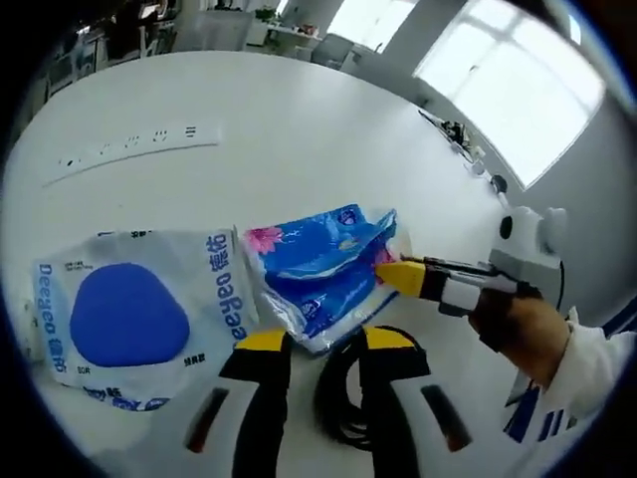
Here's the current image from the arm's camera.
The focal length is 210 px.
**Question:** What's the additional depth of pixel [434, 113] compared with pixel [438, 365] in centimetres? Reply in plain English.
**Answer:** Approximately 154.8 centimetres.

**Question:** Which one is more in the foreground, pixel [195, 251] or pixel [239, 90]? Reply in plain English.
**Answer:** The nearer one is pixel [195, 251].

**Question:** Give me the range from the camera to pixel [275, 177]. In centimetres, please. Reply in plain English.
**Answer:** Approximately 22.0 centimetres.

